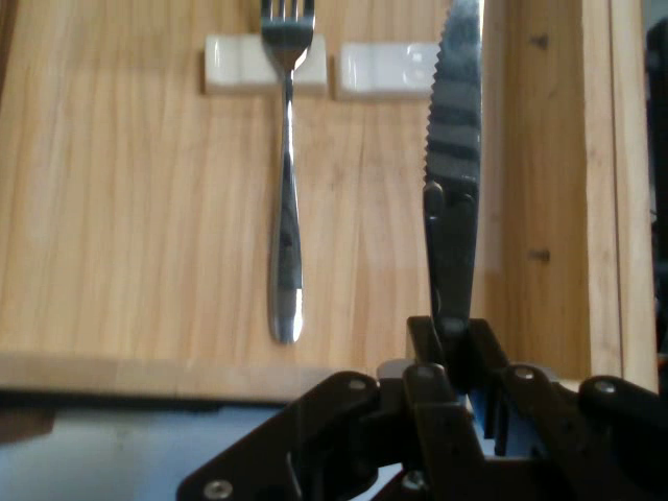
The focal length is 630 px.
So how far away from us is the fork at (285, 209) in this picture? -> Estimated at 15.1 in.
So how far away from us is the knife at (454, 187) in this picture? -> Estimated at 6.7 in.
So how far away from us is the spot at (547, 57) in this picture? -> Estimated at 14.8 in.
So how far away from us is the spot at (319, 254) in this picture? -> Estimated at 15.2 in.
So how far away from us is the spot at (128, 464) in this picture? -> Estimated at 13.9 in.
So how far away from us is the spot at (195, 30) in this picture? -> Estimated at 16.1 in.
